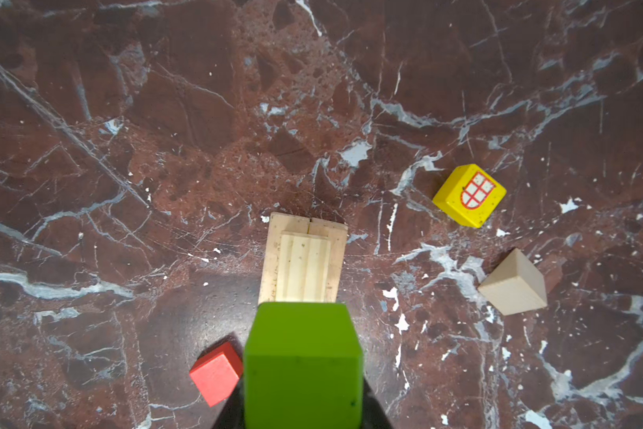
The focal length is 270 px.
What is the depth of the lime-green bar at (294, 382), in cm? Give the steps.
Physical span: about 3.0 cm
Edge pixels: (243, 382), (362, 382)
Span in the image = 362 - 243 = 119 px
Depth = focal length * physical span / span in the image = 270 * 3.0 / 119 = 6.8 cm
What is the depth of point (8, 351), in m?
0.210
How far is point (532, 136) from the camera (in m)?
0.187
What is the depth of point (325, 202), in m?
0.194
